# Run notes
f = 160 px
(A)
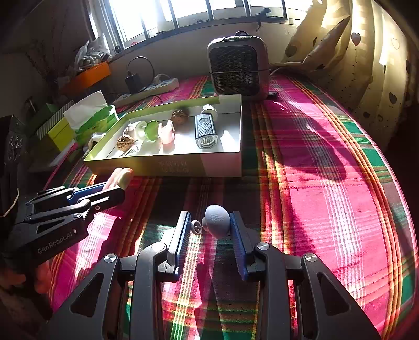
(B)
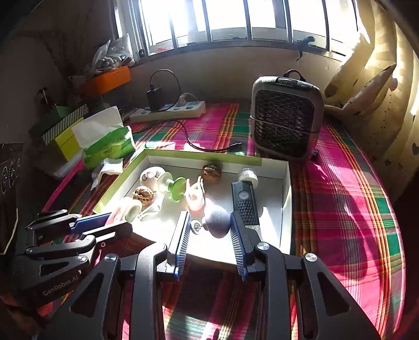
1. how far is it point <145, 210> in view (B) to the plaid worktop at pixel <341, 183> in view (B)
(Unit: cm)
Roughly 30.3 cm.
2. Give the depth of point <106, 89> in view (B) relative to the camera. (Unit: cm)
Roughly 44.3 cm.
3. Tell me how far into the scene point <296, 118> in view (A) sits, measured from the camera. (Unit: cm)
Roughly 22.2 cm.
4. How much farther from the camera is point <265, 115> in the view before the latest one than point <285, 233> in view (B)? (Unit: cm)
9.2 cm.
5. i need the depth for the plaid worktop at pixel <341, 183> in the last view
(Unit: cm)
Roughly 19.7 cm.
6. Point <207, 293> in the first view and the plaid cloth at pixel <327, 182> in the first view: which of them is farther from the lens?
The plaid cloth at pixel <327, 182> in the first view.
